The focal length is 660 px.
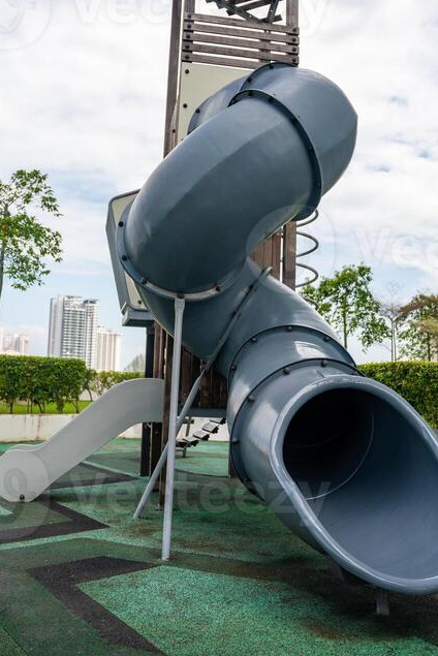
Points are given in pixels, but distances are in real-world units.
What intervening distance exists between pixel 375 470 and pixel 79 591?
213 centimetres

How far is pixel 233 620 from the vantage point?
378 cm

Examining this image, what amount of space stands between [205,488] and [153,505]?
167cm

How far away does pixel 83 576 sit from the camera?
4.51 meters

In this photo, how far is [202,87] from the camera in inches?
299

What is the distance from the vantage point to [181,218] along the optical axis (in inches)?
174

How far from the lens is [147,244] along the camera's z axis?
4.71m

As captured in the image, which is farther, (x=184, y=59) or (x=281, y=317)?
(x=184, y=59)

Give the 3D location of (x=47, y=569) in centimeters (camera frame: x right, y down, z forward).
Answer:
(-118, 164, 464)

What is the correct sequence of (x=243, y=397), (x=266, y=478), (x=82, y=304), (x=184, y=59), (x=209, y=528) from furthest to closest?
(x=82, y=304), (x=184, y=59), (x=209, y=528), (x=243, y=397), (x=266, y=478)

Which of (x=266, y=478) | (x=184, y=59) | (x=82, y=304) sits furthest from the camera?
(x=82, y=304)

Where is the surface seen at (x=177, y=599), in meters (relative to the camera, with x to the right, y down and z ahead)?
(-0.25, 1.62, 4.11)

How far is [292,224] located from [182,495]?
3.54 m

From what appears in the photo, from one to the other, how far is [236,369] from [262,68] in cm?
236

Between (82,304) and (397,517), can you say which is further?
(82,304)

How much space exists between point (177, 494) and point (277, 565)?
11.0 feet

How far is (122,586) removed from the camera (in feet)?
14.2

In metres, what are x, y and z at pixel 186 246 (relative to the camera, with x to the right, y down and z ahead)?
(-0.23, -0.58, 4.62)

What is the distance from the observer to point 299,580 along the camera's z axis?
4.67 meters

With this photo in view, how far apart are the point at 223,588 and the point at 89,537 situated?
1.71 m

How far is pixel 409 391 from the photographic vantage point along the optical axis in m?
12.0

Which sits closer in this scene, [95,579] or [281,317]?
[95,579]

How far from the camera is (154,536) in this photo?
5.78 meters
